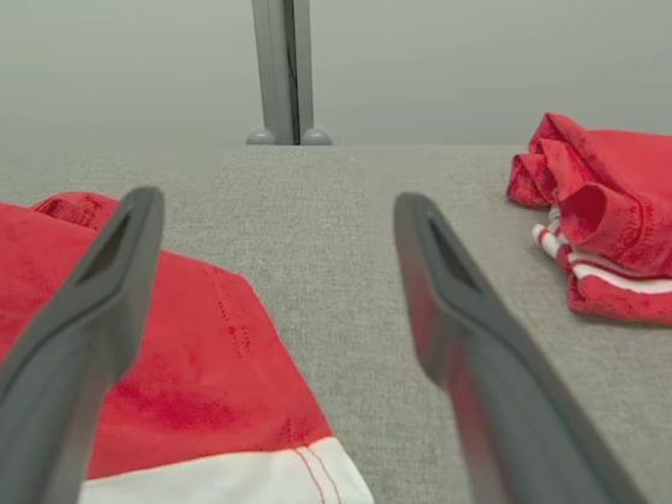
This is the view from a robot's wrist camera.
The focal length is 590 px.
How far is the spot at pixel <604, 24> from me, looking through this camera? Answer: approximately 63.2 centimeters
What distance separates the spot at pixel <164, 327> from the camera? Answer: approximately 23.0 centimeters
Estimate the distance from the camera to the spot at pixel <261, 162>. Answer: approximately 41.5 centimeters
